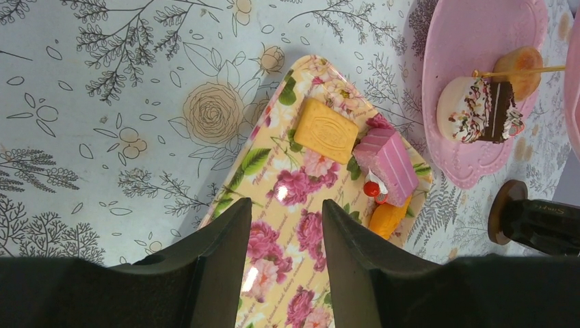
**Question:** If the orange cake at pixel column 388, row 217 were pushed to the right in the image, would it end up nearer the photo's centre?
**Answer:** no

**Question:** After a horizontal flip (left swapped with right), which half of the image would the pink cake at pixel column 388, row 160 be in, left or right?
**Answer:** left

